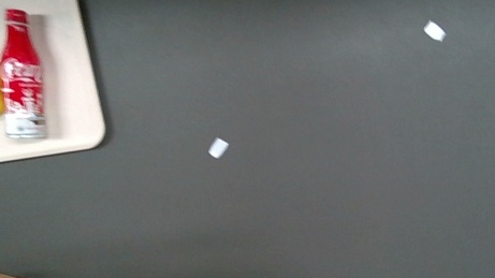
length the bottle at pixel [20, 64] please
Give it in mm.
approx. 186 millimetres

